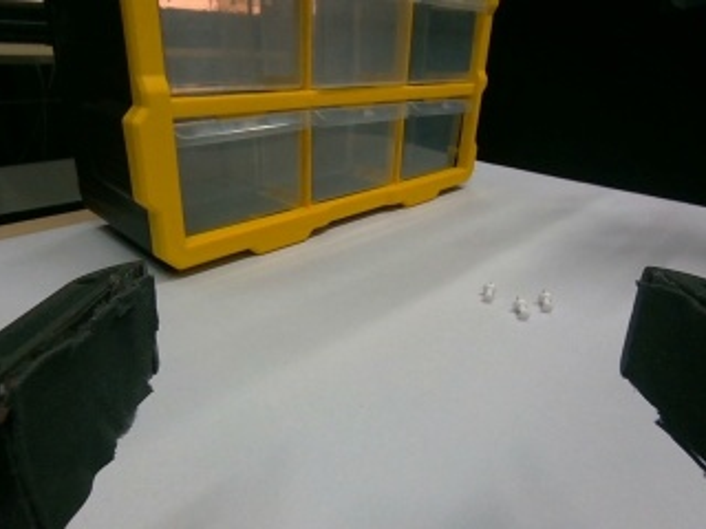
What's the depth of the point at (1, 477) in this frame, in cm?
Somewhere near 5.6 centimetres.
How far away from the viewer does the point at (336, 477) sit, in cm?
Roughly 19.1 centimetres from the viewpoint.
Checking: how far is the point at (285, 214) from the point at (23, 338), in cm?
Just about 33.3 centimetres.
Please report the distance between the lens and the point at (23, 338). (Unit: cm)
Around 6.3 centimetres.
